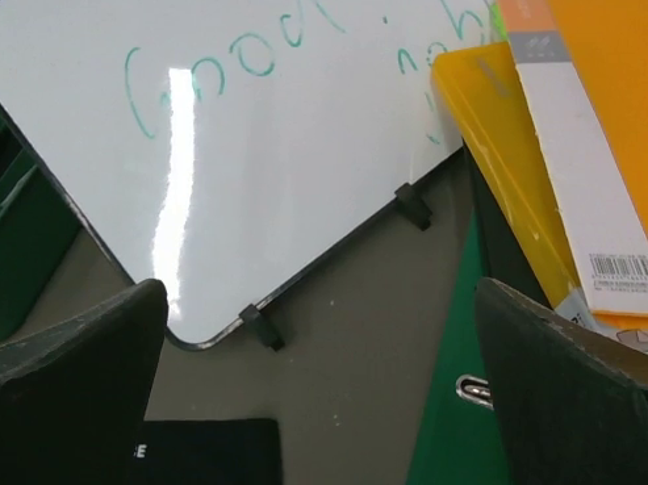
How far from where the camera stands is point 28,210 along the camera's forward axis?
46.6cm

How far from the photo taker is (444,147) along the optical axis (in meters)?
0.402

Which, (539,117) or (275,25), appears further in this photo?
(275,25)

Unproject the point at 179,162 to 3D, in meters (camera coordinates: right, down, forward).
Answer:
(-0.106, -0.059, 0.377)

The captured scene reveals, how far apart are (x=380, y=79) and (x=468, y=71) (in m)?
0.070

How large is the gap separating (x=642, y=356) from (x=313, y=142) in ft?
1.050

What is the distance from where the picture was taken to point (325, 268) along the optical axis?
1.352 feet

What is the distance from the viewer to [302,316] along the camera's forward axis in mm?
396

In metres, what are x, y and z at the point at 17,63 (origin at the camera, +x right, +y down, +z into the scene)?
(-0.220, -0.129, 0.365)

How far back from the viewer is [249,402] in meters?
0.372

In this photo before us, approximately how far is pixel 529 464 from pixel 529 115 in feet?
0.852

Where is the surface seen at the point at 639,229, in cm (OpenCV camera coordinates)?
(14.2, -0.6, 22.7)

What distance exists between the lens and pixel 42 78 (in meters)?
0.367

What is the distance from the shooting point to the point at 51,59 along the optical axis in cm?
36.8

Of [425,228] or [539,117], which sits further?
[425,228]

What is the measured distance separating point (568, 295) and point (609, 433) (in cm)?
17.2

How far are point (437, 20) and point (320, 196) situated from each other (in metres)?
0.175

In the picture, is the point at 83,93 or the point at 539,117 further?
the point at 83,93

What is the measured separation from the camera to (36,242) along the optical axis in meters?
0.480

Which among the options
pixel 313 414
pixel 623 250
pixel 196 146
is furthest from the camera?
pixel 196 146

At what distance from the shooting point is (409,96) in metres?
0.401

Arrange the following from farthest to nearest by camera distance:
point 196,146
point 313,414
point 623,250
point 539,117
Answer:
point 196,146
point 313,414
point 539,117
point 623,250

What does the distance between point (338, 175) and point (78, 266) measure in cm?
28.1
